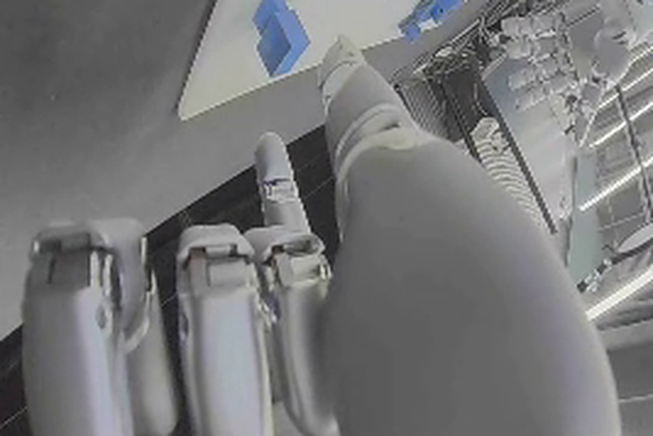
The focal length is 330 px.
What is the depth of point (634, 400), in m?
2.116
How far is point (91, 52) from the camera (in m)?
0.094
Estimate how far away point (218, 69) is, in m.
0.168
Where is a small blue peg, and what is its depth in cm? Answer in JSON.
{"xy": [277, 33], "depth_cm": 13.4}
